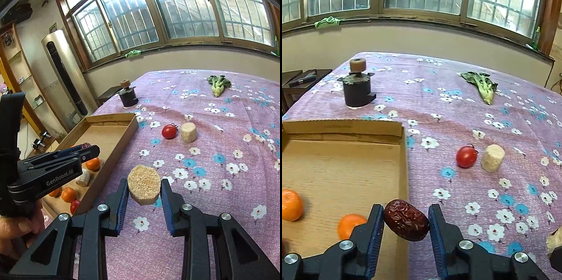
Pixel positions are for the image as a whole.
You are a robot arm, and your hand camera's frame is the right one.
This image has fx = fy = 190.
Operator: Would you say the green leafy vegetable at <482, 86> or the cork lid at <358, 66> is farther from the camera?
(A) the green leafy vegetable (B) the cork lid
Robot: (A)
